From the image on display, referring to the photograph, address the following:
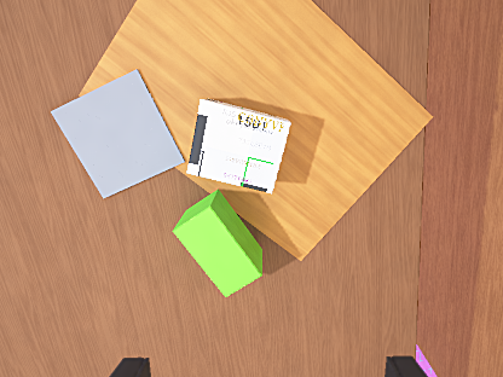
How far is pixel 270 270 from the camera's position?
422mm

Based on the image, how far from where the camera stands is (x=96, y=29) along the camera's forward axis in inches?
14.33

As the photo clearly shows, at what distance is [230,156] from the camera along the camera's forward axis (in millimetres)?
331

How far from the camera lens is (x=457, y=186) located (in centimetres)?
89.5

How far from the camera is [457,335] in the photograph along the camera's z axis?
0.940m

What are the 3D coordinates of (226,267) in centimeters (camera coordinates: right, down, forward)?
(-2.4, 7.9, 34.5)

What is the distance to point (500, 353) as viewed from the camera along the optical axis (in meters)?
0.749

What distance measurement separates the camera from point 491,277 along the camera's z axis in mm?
771

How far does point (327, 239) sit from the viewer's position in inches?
16.14

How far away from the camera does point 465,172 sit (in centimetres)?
85.8

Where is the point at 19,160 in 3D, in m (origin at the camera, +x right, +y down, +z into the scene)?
(-0.251, -0.028, 0.398)

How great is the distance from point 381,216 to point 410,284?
0.100 meters

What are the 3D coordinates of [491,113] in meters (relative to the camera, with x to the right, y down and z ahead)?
(0.513, -0.159, 0.743)
